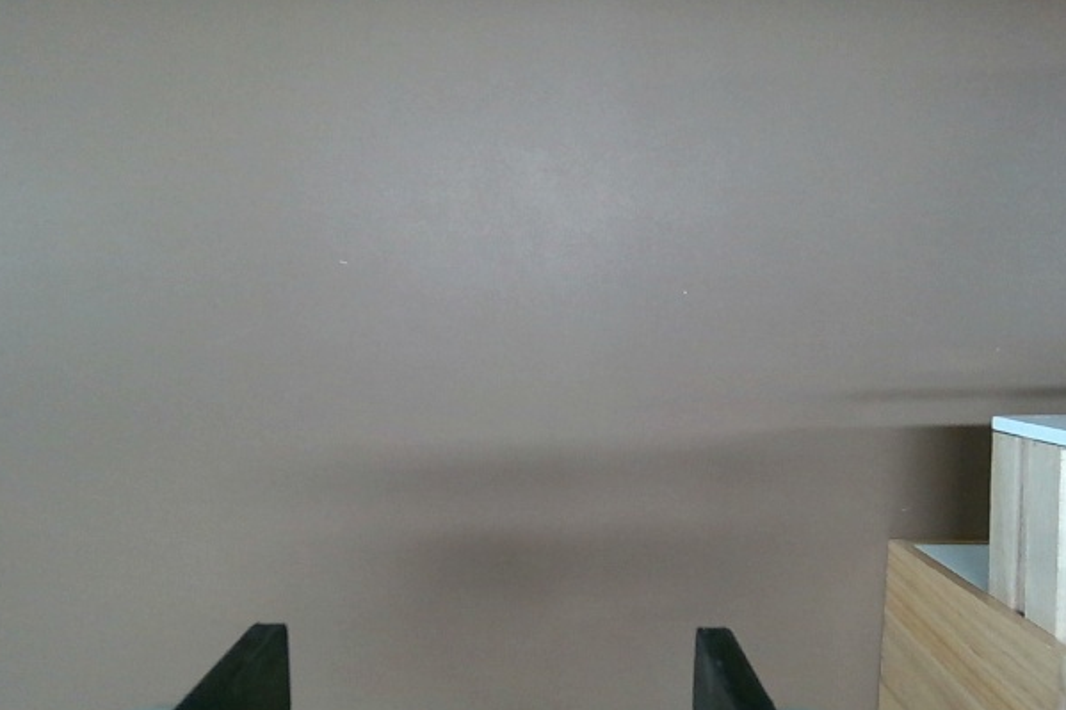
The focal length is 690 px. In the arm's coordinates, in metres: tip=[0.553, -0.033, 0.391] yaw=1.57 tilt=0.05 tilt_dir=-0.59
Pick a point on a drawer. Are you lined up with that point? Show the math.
Drawer: at (1031, 536)
Going straight down, the gripper lands at: (538, 395)
Offset right in the image ~ 0.306 m
Offset up in the image ~ -0.070 m
Image right, in the arm's axes = (cos(yaw), sin(yaw)) = (cos(1.57), sin(1.57)) = (0.001, 1.000)
Image up, in the arm's axes = (-sin(yaw), cos(yaw)) = (-1.000, 0.001)
Move = offset right * image right + offset up * image up = 0.306 * (0.001, 1.000) + (-0.070) * (-1.000, 0.001) = (0.070, 0.306) m
Target = tip + move = (0.553, -0.033) + (0.070, 0.306) = (0.623, 0.273) m
Distance to move = sqrt(0.070**2 + 0.306**2) = 0.314 m
Lined up (within 0.02 m)? 0.314 >= 0.02, so no
